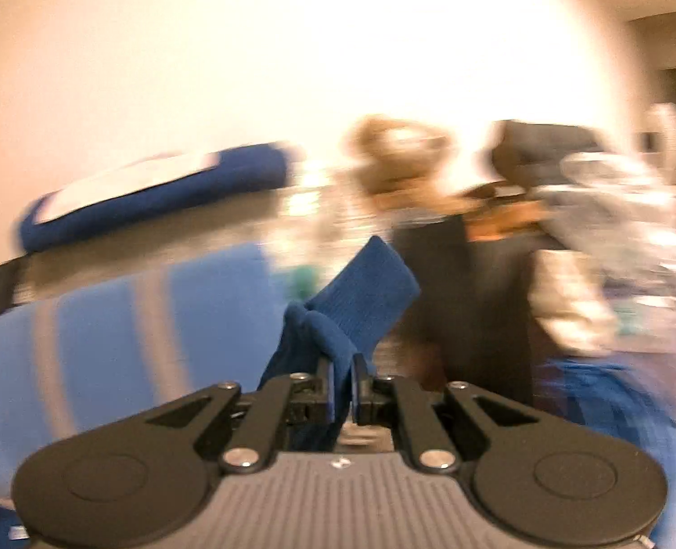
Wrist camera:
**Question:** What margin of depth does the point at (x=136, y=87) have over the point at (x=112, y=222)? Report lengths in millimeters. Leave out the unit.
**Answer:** 145

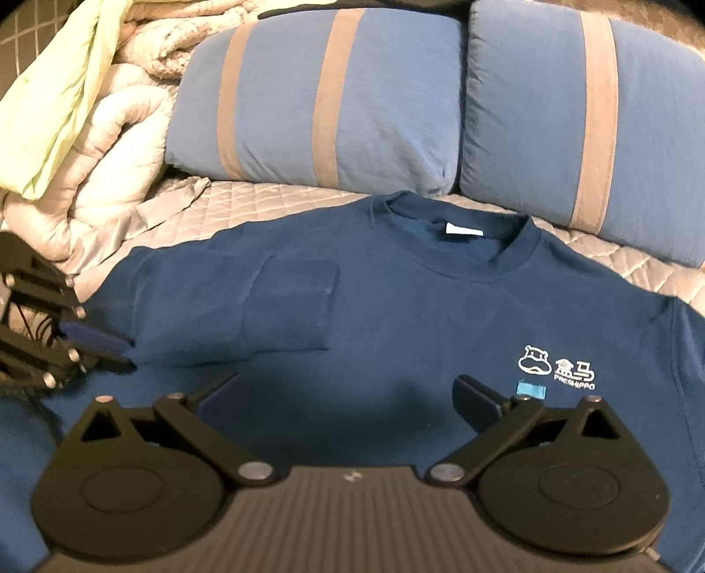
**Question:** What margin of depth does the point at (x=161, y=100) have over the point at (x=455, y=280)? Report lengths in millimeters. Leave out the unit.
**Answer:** 253

